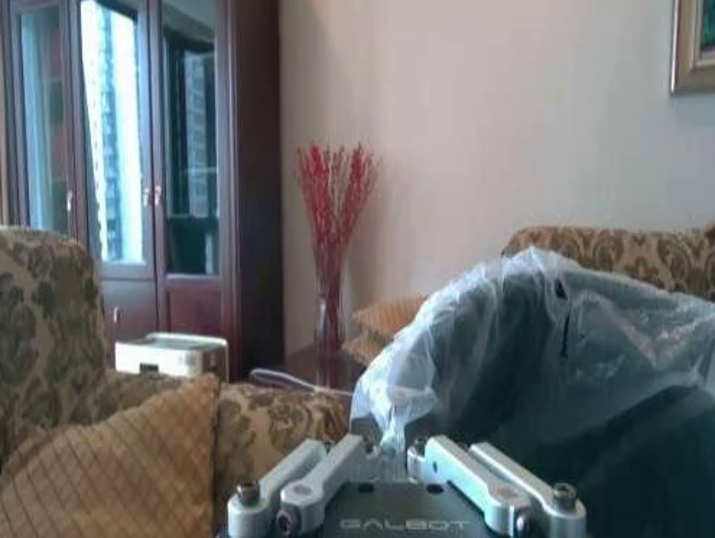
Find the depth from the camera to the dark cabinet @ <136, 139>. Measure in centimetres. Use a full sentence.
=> The camera sees the dark cabinet @ <136, 139> at a depth of 237.3 centimetres.
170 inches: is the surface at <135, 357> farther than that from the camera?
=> No
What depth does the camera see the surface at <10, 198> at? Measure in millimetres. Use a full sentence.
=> The z-distance from the camera to the surface at <10, 198> is 2701 millimetres.
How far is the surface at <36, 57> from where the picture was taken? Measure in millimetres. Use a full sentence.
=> In camera coordinates, the surface at <36, 57> has a depth of 2660 millimetres.
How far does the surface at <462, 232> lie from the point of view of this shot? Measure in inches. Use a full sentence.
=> Measured from the camera, the surface at <462, 232> is 87.7 inches away.
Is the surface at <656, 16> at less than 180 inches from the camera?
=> Yes
